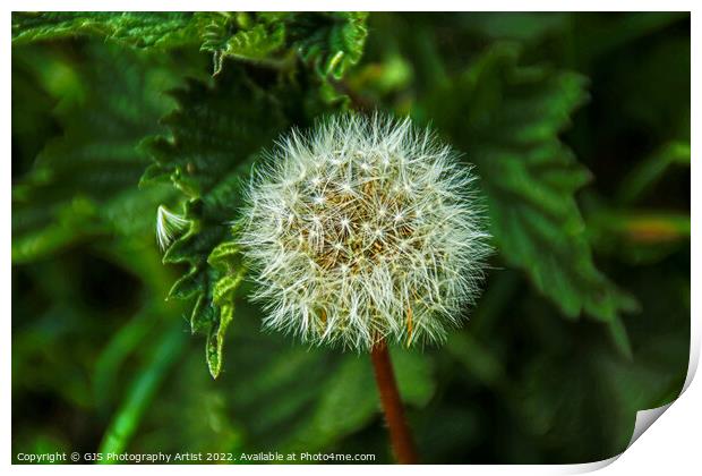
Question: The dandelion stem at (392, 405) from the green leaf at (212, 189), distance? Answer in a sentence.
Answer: The real-world distance between the dandelion stem at (392, 405) and the green leaf at (212, 189) is approximately 55 millimetres.

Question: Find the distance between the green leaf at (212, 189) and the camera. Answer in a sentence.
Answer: The distance between the lens and the green leaf at (212, 189) is 243 millimetres.

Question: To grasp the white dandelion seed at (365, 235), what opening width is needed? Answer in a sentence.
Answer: Side to side, the width of the white dandelion seed at (365, 235) is about 44 millimetres.

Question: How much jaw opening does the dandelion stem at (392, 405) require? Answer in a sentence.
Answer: For the dandelion stem at (392, 405), the width is 4 millimetres.

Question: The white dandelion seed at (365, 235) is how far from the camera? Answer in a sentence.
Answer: By my estimate, the white dandelion seed at (365, 235) is 230 millimetres from the camera.

